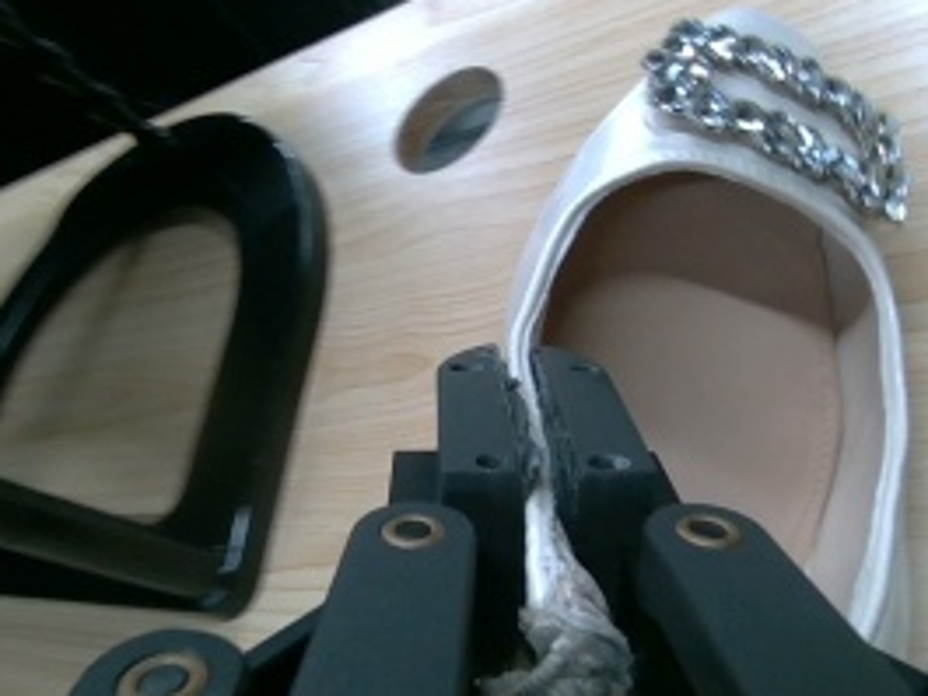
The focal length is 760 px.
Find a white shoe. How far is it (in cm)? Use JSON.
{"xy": [705, 274], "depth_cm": 16.7}
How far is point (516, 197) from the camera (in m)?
0.25
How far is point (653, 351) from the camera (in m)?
0.17
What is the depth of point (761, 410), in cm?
16.8
